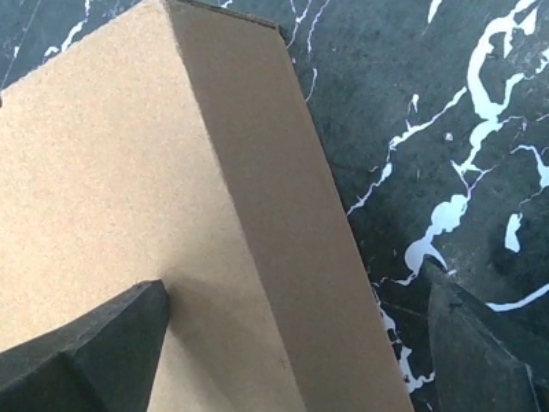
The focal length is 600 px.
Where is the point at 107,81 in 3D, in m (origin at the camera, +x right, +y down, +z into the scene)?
(-0.040, -0.030, 0.151)

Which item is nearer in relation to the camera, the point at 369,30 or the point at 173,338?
the point at 173,338

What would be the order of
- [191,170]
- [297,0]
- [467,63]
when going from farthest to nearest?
[297,0] > [467,63] > [191,170]

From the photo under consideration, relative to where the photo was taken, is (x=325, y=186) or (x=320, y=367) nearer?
(x=320, y=367)

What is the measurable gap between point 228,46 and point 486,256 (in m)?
0.10

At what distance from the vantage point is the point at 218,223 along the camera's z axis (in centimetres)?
14.2

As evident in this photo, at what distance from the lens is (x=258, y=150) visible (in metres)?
0.16

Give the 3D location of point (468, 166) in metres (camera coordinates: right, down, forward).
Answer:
(0.057, -0.011, 0.170)

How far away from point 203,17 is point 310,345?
0.09m

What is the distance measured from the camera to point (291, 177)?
0.17m

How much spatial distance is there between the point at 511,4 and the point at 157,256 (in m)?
0.12

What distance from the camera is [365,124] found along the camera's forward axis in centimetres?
18.4

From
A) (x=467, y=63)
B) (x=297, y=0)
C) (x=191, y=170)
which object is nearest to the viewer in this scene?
(x=191, y=170)

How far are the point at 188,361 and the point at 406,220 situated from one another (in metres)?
0.08

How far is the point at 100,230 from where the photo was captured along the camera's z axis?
0.523 ft

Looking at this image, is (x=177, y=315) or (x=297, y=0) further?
(x=297, y=0)

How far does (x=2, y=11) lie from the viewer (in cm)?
25.6

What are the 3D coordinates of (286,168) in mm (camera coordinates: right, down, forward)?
(4, -10, 166)

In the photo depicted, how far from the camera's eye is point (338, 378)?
15.3cm

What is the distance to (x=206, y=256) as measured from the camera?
14.5cm

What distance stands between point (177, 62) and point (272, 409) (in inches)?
3.34

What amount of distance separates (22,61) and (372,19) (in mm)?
152

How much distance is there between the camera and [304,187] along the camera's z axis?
0.17 meters
